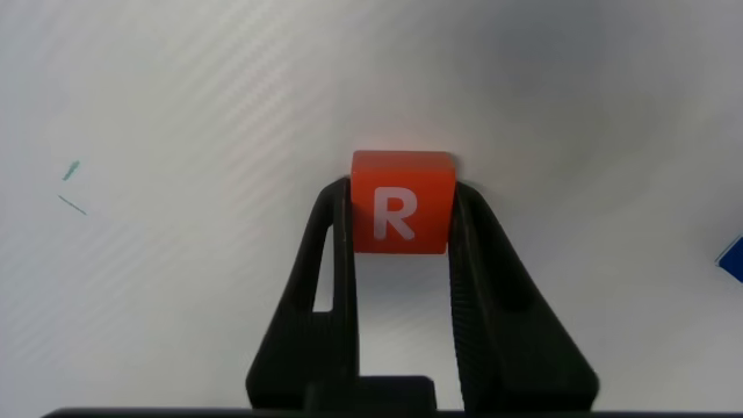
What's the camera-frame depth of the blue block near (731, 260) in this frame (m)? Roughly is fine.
0.13 m.
